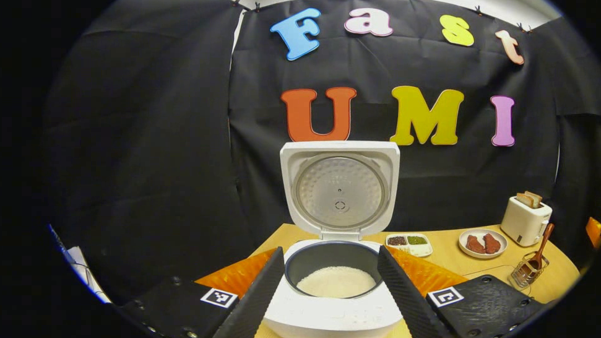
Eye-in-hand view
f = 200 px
What depth would a depth sensor at the camera report for point (462, 96) in cm? Roughly is fine.
=> 56 centimetres.
Looking at this photo, what's the depth of point (195, 135) in cm? Roughly is fine.
=> 73 centimetres.
which one is more distant point (226, 130) or point (353, 41)
=> Point (226, 130).
So how far is point (462, 96) from point (226, 130) in cm? Roughly is fine.
=> 106 centimetres.
